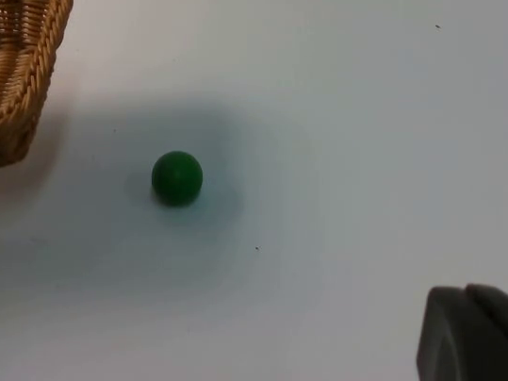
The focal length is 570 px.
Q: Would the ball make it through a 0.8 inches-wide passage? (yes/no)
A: No
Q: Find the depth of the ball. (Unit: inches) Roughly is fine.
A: 19 inches from the camera.
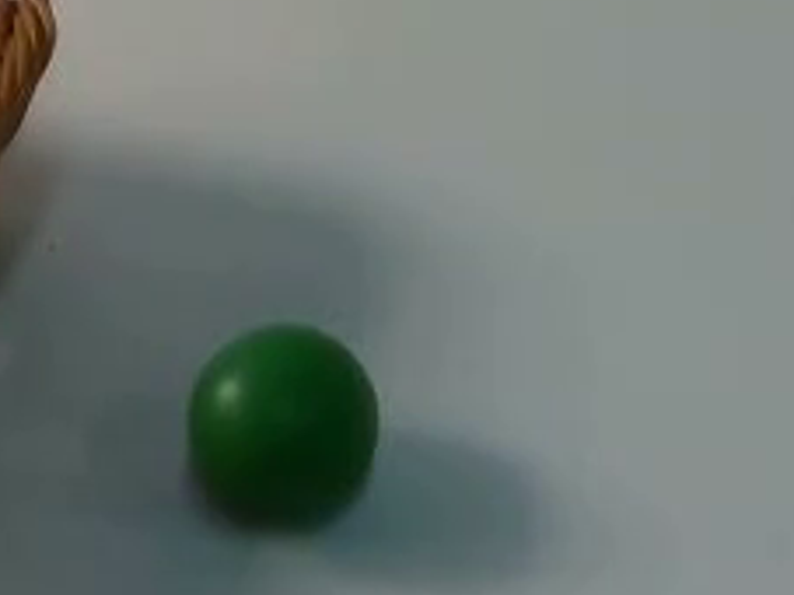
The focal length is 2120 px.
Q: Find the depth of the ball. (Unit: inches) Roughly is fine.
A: 19 inches from the camera.
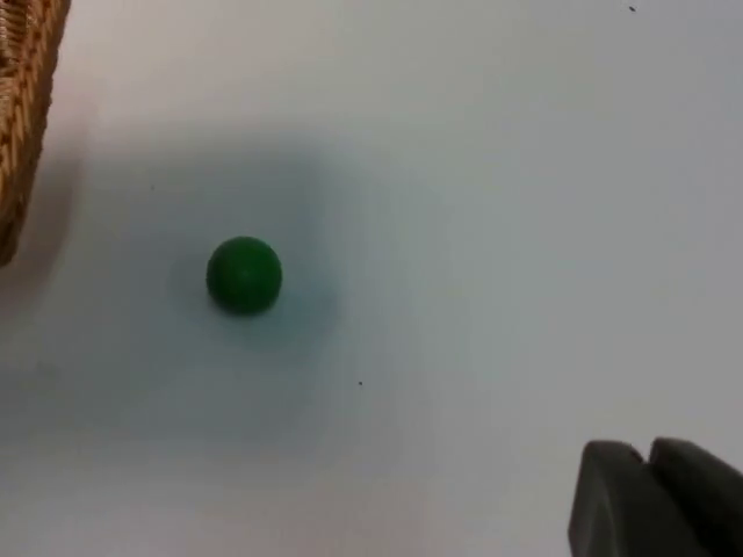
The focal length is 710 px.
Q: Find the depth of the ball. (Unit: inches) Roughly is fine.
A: 16 inches from the camera.
